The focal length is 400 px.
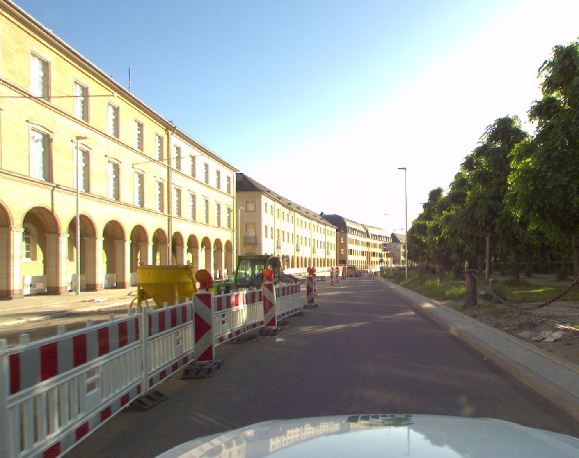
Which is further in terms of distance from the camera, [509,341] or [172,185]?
[172,185]

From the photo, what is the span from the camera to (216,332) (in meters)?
6.52

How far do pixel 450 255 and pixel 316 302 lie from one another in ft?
95.6

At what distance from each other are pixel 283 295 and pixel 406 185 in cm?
2068

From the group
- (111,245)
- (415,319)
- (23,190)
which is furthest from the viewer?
(111,245)

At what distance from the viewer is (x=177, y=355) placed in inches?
234

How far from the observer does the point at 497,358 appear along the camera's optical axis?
5.41 m

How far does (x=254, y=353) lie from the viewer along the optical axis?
7302 mm

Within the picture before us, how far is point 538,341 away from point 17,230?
23.5 meters

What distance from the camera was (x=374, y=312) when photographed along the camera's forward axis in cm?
1252

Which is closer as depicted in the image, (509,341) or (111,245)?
(509,341)

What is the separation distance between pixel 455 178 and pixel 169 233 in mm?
24576

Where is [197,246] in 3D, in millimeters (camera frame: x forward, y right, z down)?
(43036, -8576, 1913)

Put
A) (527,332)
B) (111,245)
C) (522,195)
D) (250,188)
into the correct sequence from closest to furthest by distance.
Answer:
(527,332), (522,195), (111,245), (250,188)

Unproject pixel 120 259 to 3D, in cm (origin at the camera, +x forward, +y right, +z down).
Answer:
(3095, -1126, 227)

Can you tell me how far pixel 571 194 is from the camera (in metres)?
13.6

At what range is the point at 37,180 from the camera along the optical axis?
23607 mm

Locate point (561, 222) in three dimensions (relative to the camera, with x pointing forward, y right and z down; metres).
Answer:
(14.82, 11.43, -0.36)

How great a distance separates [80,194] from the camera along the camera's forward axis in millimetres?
26832

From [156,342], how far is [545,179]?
49.7 feet

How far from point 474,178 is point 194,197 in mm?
28606

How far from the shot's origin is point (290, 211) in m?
82.0

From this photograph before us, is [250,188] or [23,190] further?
[250,188]
